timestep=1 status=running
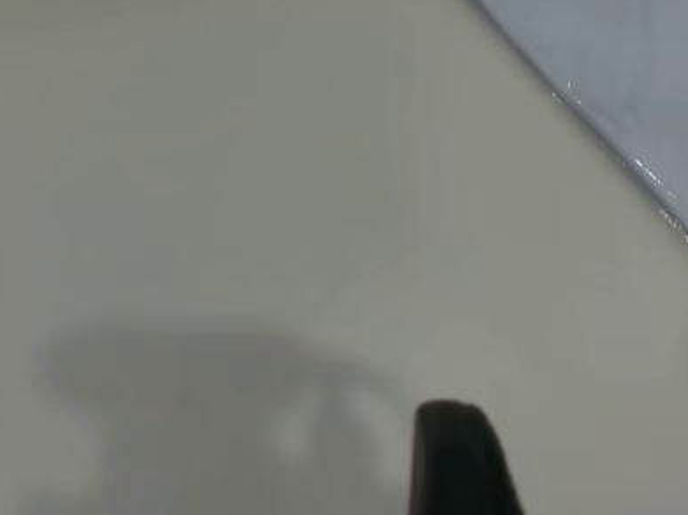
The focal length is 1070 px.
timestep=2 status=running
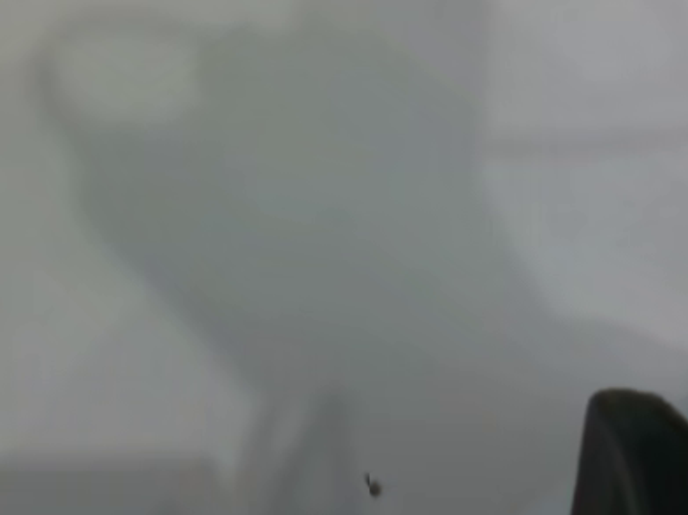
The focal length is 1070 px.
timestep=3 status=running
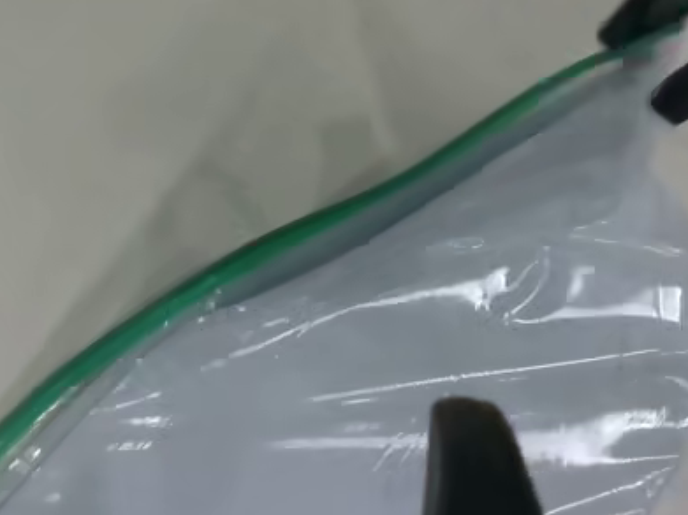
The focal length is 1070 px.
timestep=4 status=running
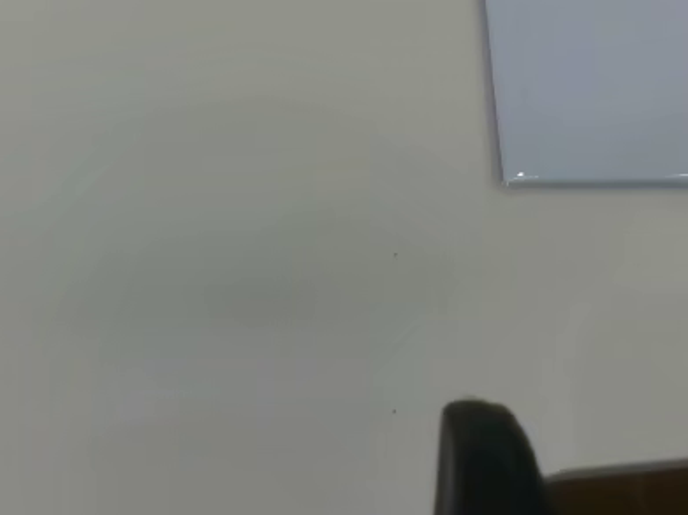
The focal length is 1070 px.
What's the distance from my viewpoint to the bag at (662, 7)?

57.5 centimetres

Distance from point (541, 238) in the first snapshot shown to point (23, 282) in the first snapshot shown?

20.9 centimetres

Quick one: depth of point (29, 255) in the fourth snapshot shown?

50.5 centimetres

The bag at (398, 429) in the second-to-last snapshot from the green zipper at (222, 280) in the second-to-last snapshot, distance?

9.7 centimetres

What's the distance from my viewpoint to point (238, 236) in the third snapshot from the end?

31.2 centimetres

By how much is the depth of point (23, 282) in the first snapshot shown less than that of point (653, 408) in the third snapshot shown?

6.5 centimetres

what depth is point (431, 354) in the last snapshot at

49.3 centimetres

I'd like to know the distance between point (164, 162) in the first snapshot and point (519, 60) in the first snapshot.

15.4 centimetres

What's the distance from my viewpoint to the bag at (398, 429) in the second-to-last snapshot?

45.5 centimetres

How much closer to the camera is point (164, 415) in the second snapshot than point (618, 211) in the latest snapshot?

23.1 centimetres

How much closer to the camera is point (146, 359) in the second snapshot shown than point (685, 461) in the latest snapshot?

18.4 centimetres

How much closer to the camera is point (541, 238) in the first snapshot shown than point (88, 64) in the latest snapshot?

10.7 centimetres

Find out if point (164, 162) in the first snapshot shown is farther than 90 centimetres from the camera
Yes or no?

No

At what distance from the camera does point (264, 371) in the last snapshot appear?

48.6 centimetres

